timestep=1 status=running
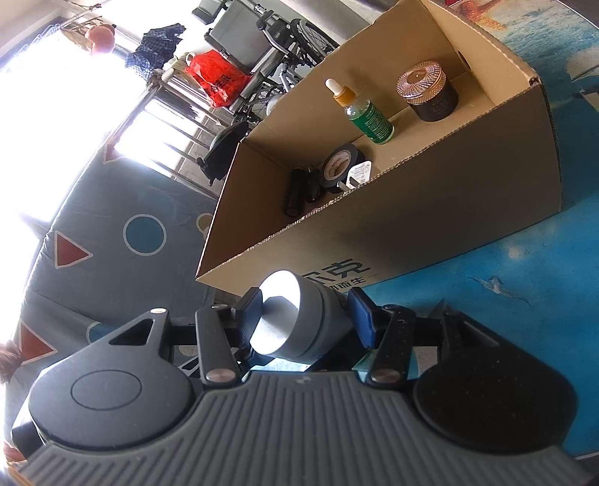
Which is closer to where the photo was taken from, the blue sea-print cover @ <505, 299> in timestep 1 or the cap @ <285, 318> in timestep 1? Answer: The cap.
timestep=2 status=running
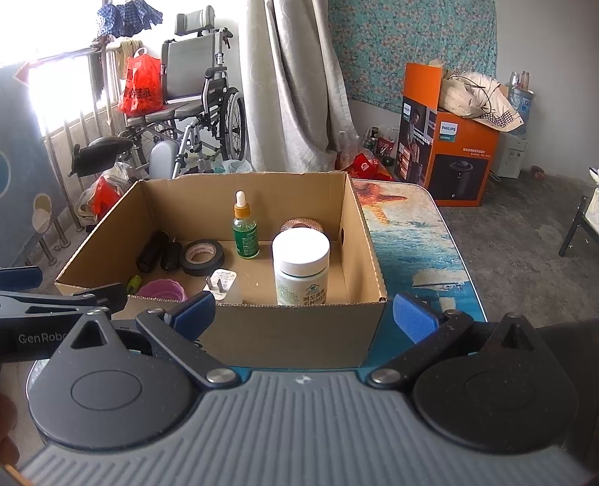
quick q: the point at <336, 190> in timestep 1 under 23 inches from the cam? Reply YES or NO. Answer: YES.
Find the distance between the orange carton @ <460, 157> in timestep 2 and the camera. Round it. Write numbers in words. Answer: Forty-nine inches.
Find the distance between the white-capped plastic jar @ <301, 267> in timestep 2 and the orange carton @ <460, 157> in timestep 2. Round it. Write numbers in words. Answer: Fifty-three inches.
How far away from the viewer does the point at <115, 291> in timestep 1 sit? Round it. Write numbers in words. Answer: Forty-one inches.
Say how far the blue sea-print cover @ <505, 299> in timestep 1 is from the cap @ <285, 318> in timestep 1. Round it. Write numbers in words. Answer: Six inches.
